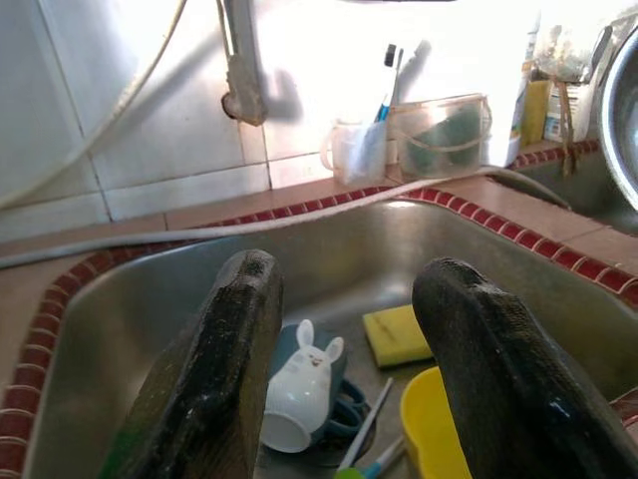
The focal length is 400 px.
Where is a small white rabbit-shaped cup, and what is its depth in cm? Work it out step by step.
Pixel: (299, 384)
Edge pixels: (286, 451), (313, 331)
Span in pixels = sqrt((313 - 286)**2 + (451 - 331)**2) = 123 px
True span ~ 10.9 cm
Distance from the camera = focal length * true span / span in pixels = 400 * 10.9 / 123 = 35.4 cm
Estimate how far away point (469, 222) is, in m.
0.437
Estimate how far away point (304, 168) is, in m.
0.533
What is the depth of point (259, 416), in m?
0.074
